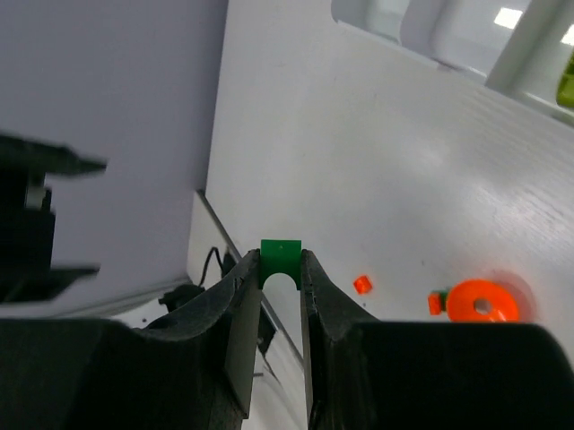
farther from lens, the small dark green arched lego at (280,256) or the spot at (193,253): The spot at (193,253).
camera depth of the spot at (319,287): 10.0 centimetres.
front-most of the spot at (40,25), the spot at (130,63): The spot at (40,25).
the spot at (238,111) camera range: 59.2 centimetres.
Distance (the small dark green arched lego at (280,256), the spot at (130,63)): 60.0 centimetres.
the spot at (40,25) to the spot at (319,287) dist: 62.7 centimetres.
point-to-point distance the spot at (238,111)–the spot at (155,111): 18.6 centimetres.
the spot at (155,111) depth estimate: 66.6 centimetres.
